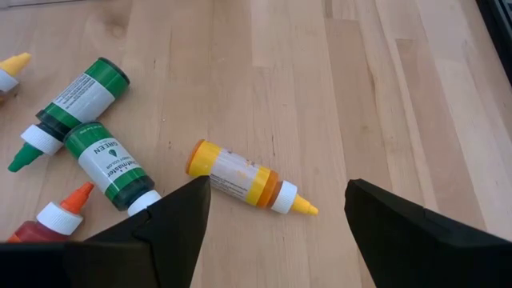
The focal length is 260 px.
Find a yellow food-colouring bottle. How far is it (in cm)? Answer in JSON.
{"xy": [241, 178], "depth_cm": 21.6}
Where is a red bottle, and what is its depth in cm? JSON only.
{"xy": [59, 218], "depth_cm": 19.4}
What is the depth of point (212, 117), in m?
0.267
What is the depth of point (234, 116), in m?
0.271
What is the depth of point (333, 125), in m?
0.281
